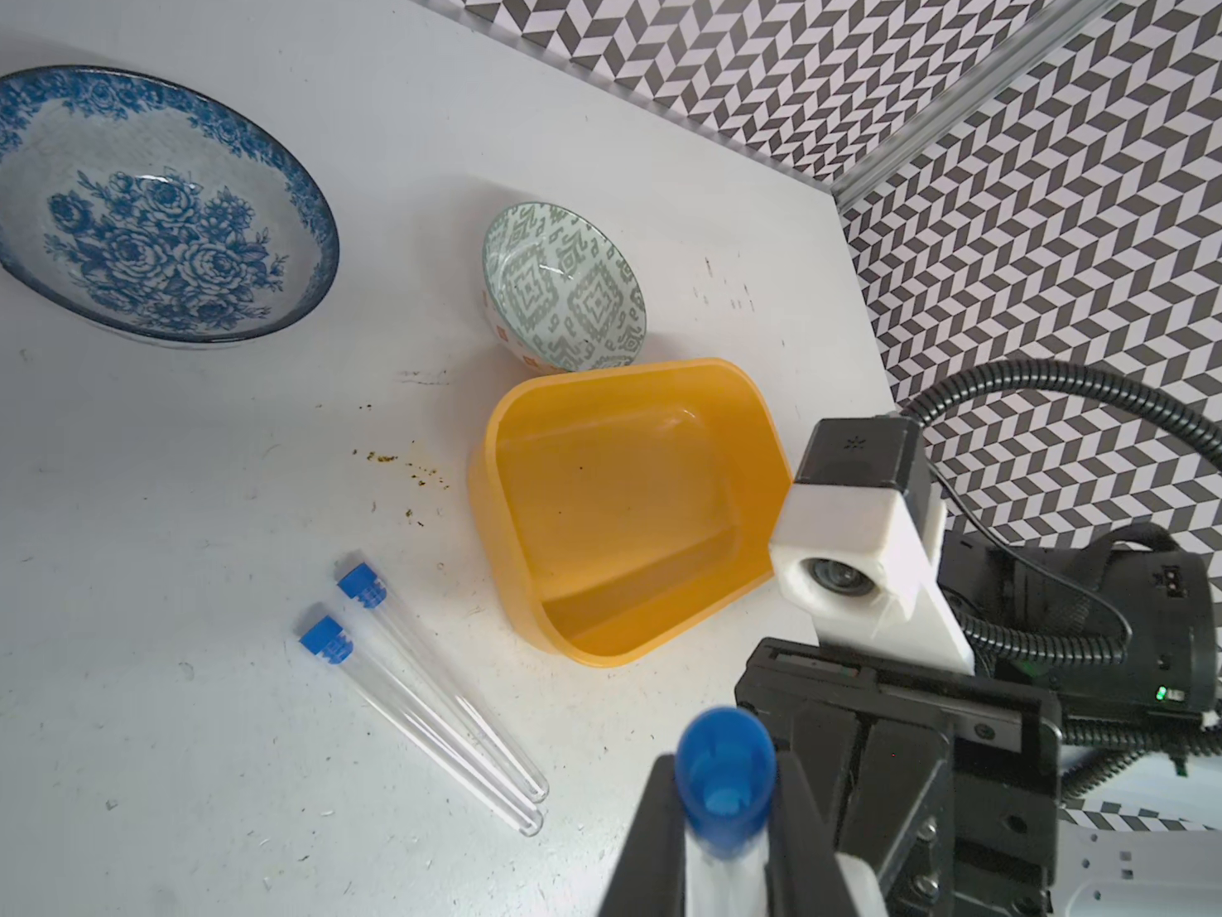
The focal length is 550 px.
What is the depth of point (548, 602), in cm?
37.1
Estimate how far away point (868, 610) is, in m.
0.146
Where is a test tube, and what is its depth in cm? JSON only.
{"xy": [329, 642], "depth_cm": 27.7}
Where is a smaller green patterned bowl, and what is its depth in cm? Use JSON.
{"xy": [565, 304], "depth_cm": 43.2}
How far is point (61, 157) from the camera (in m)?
0.244
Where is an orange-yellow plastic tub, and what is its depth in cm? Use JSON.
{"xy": [627, 466], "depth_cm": 44.5}
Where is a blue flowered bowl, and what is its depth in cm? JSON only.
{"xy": [130, 197], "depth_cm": 26.5}
